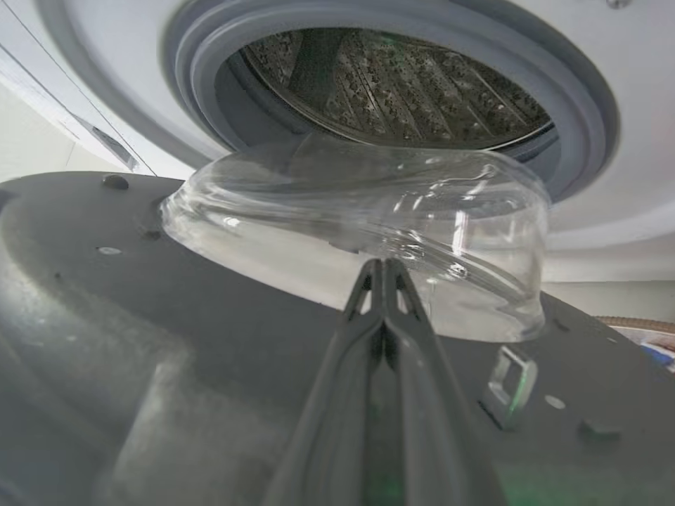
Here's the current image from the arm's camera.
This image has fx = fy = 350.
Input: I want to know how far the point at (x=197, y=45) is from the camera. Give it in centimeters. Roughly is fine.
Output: In this image, the depth of the point at (x=197, y=45) is roughly 21 centimeters.
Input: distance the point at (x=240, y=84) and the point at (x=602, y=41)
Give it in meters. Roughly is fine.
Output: From the point at (x=240, y=84) to the point at (x=602, y=41) it is 0.28 meters.
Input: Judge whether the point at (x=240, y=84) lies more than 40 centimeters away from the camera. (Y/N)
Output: N
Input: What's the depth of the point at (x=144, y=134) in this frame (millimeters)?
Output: Looking through the camera, the point at (x=144, y=134) is about 349 millimeters away.
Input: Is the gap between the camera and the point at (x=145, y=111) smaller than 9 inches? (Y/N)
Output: N
